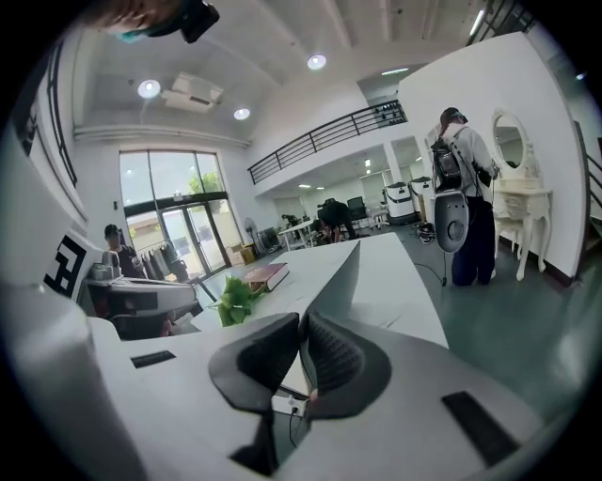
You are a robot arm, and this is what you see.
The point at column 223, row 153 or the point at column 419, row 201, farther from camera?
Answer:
The point at column 223, row 153 is deeper.
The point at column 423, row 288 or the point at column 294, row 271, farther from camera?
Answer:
The point at column 294, row 271 is deeper.
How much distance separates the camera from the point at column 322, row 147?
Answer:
Its depth is about 4.21 m.
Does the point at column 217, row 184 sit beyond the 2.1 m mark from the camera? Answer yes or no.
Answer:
Yes.
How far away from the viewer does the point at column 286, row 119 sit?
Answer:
It's 4.26 m away.
